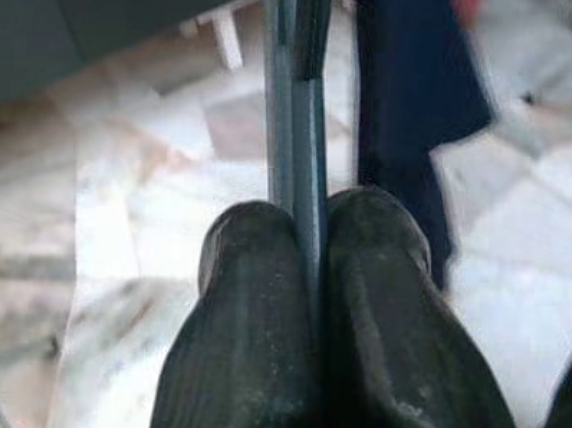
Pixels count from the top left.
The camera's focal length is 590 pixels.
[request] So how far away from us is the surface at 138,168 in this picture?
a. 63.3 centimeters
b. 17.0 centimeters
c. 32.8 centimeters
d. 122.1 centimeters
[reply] d
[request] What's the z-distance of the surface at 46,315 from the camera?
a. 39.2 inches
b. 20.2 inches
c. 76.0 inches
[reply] a
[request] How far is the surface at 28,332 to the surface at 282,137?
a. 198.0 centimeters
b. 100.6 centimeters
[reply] b
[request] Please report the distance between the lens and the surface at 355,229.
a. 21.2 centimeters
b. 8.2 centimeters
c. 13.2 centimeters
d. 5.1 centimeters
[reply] b
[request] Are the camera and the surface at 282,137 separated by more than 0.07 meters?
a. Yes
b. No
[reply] a
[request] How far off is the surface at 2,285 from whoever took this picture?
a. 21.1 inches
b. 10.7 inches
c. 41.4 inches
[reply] c
